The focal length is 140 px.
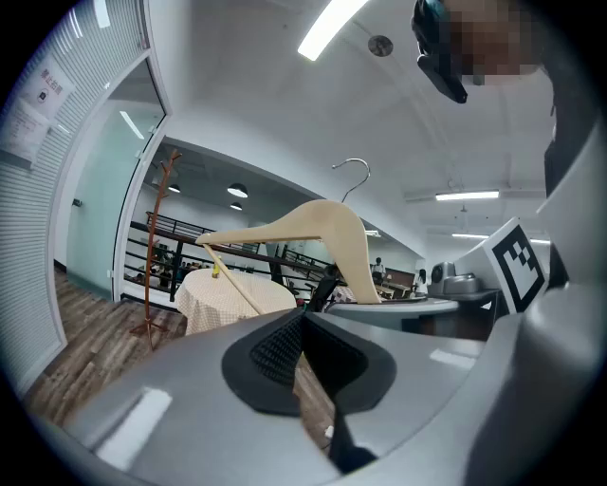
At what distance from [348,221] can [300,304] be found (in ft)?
6.564

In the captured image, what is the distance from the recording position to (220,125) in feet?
5.195

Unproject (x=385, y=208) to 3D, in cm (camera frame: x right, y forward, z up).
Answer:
(223.4, 349.8, 84.5)

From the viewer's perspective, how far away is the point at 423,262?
532.6cm

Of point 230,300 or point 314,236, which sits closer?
point 314,236

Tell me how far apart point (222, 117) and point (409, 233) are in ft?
19.250

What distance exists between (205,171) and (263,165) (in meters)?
5.393

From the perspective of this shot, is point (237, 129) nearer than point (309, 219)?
No

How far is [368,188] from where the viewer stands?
3.105 meters

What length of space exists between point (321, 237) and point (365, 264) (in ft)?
0.186

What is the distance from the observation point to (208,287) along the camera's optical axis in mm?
1020

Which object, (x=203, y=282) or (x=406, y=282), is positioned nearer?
(x=203, y=282)

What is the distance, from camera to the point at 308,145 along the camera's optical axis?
2.296m

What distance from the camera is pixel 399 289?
549.0cm

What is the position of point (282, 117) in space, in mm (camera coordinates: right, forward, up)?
(-358, 2009, 2120)

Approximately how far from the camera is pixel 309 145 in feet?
7.564

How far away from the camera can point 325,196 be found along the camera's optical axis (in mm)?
2469
